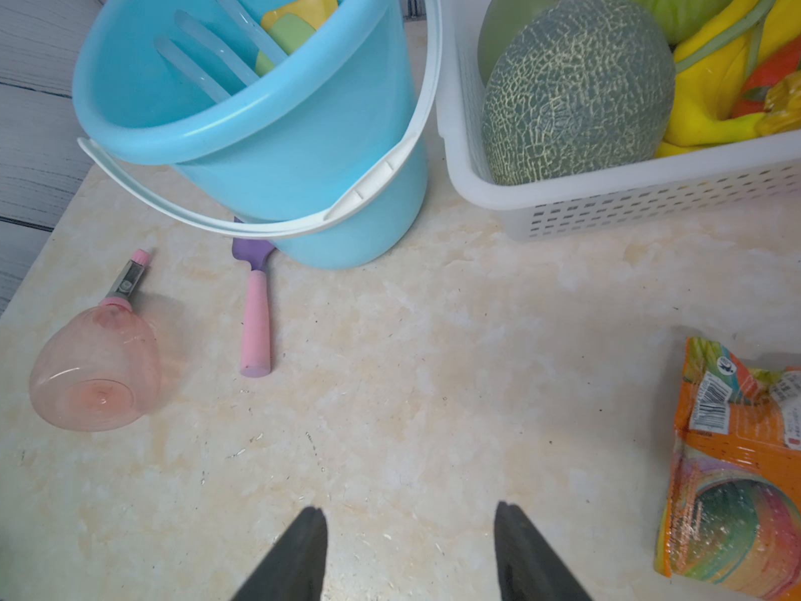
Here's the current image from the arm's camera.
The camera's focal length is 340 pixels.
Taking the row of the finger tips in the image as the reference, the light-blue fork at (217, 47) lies above it.
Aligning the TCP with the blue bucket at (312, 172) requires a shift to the left.
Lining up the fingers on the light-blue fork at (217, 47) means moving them 0.149 metres left and 0.145 metres up.
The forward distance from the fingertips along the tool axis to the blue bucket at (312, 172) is 0.146 metres.
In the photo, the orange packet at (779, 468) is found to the right of the gripper.
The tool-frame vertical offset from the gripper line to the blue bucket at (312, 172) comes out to 0.071 metres up.
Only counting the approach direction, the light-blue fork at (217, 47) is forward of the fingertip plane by 0.249 metres.
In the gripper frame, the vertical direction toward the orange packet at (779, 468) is down.
